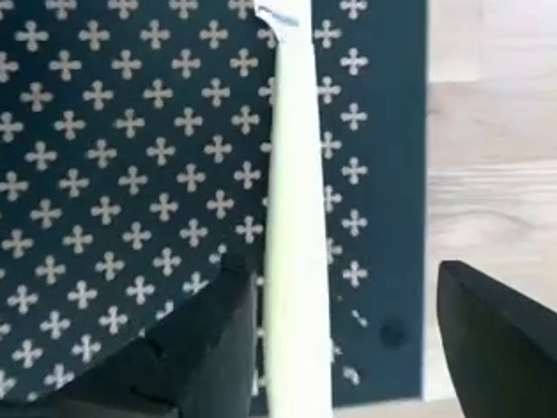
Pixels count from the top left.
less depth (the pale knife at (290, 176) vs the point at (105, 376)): point at (105, 376)
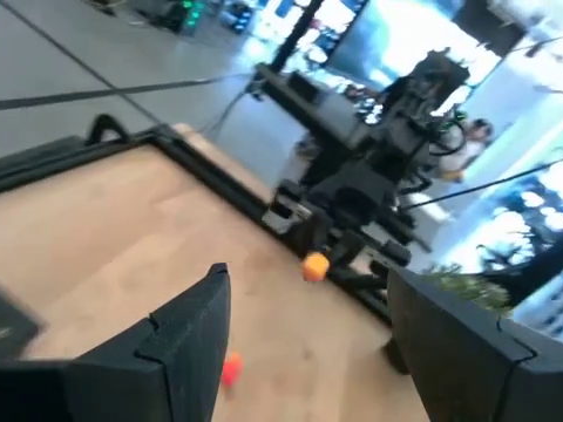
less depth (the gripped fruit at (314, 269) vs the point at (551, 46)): gripped fruit at (314, 269)
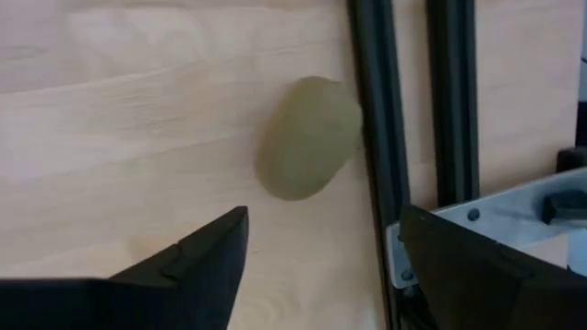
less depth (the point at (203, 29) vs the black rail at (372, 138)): point at (203, 29)
